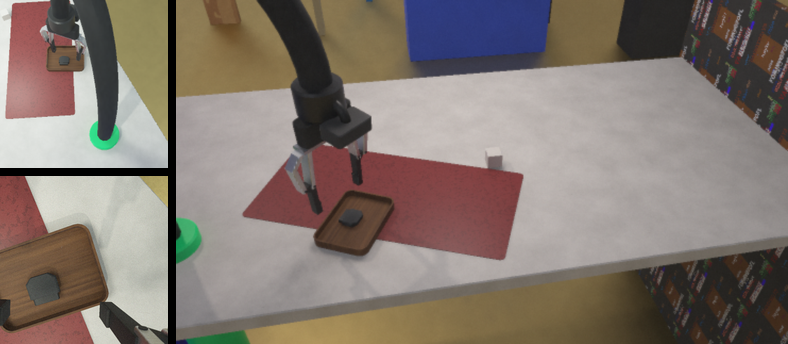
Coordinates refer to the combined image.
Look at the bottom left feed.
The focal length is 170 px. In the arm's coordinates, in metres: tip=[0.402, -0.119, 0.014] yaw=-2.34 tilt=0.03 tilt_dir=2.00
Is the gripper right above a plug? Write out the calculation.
Plug: at (43, 288)
Spot straight below the gripper: (56, 292)
Error right in the image ≈ -0.014 m
Error up in the image ≈ 0.004 m
Image right, in the arm's axes = (cos(yaw), sin(yaw)) = (cos(-2.34), sin(-2.34)) = (-0.696, -0.718)
Image up, in the arm's axes = (-sin(yaw), cos(yaw)) = (0.718, -0.696)
Move = error right · image right + error up · image up = -0.014 · (-0.696, -0.718) + 0.004 · (0.718, -0.696) = (0.013, 0.007) m
Target = tip + move = (0.402, -0.119) + (0.013, 0.007) = (0.415, -0.112) m
Distance to move = √(0.013² + 0.007²) = 0.015 m
Lined up (within 0.02 m)? 0.015 < 0.02, so yes
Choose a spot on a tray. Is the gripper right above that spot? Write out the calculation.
Tray: at (40, 258)
Spot straight below the gripper: (56, 292)
Error right in the image ≈ -0.019 m
Error up in the image ≈ 0.037 m
Image right, in the arm's axes = (cos(yaw), sin(yaw)) = (cos(-2.34), sin(-2.34)) = (-0.696, -0.718)
Image up, in the arm's axes = (-sin(yaw), cos(yaw)) = (0.718, -0.696)
Move = error right · image right + error up · image up = -0.019 · (-0.696, -0.718) + 0.037 · (0.718, -0.696) = (0.040, -0.012) m
Target = tip + move = (0.402, -0.119) + (0.040, -0.012) = (0.442, -0.131) m
Distance to move = √(0.040² + (-0.012)²) = 0.042 m
Lined up (within 0.02 m)? 0.042 ≥ 0.02, so no
